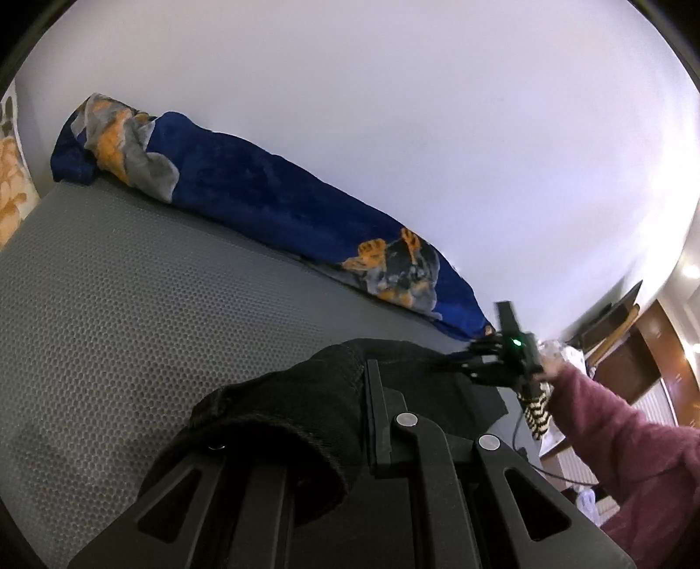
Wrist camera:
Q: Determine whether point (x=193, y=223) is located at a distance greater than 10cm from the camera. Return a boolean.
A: true
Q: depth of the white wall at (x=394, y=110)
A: approx. 32.9cm
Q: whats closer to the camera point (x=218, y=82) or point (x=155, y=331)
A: point (x=155, y=331)
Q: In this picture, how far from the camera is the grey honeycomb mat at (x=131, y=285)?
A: approx. 17.5cm
